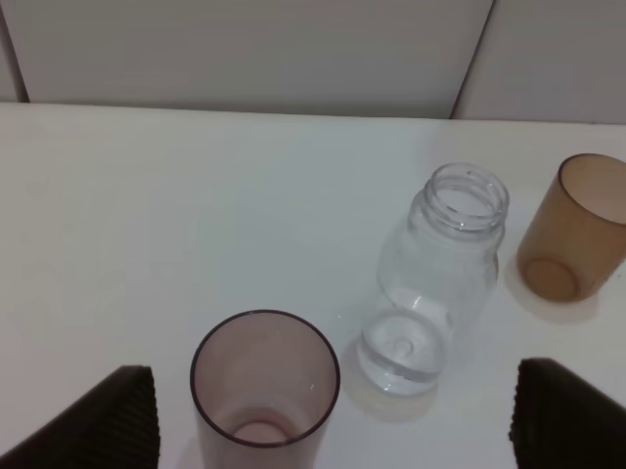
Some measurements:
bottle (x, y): 435,283
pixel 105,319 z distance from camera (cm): 37.3
